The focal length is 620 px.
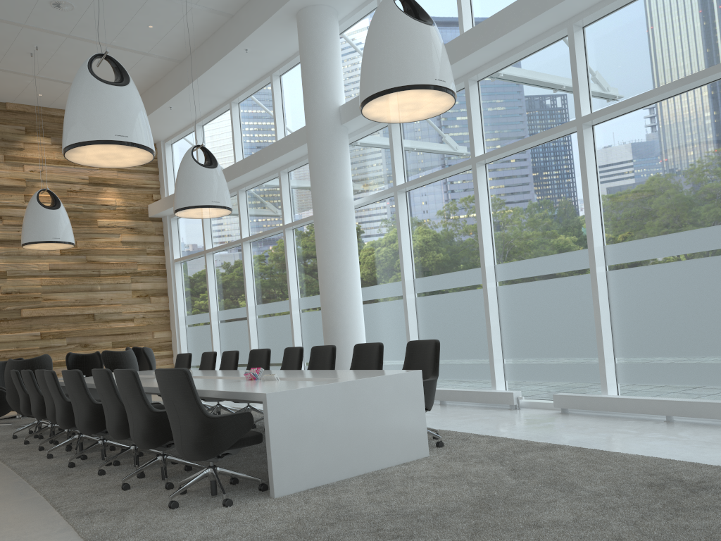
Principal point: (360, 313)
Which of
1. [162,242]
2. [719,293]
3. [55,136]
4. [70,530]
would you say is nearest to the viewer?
[70,530]

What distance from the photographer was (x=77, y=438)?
6929mm

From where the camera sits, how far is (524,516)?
346cm

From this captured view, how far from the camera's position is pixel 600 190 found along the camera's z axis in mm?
6789

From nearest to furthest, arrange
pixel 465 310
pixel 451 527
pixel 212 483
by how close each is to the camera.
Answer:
pixel 451 527 → pixel 212 483 → pixel 465 310

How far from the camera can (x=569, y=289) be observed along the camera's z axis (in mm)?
7182

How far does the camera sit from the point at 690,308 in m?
6.05

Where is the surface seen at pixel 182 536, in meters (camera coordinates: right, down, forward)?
(-1.04, 1.30, 3.64)

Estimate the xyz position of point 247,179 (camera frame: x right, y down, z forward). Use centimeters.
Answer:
(-226, -268, 1247)

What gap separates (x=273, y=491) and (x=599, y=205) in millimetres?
4715

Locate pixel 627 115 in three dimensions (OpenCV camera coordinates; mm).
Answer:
(2770, -2050, 6472)

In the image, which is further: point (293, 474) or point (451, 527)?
point (293, 474)

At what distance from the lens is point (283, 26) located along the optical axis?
33.5 ft

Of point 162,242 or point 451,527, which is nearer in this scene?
point 451,527

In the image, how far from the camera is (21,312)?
44.3ft

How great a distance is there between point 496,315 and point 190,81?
26.0ft

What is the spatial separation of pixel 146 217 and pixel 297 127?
5.61 m

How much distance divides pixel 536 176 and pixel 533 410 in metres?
2.78

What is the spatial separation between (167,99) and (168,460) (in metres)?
9.91

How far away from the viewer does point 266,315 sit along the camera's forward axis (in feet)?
41.8

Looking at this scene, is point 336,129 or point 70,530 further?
point 336,129

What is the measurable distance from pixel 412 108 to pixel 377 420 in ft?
9.34

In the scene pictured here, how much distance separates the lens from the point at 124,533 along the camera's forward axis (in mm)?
3794
